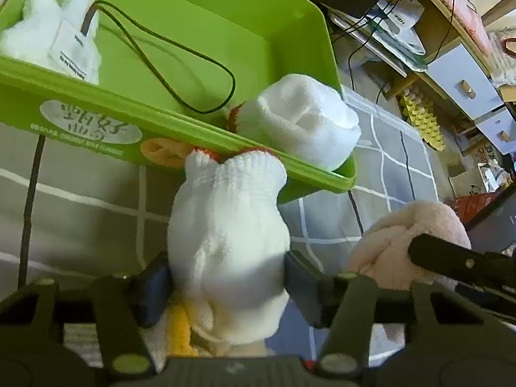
Between the white knit glove at pixel (231,230) and the white rolled cloth at pixel (306,126), the greater distance from the camera belongs to the white rolled cloth.
The width of the white rolled cloth at pixel (306,126) is 73mm.
The depth of the green bin at pixel (150,131) is 189mm.
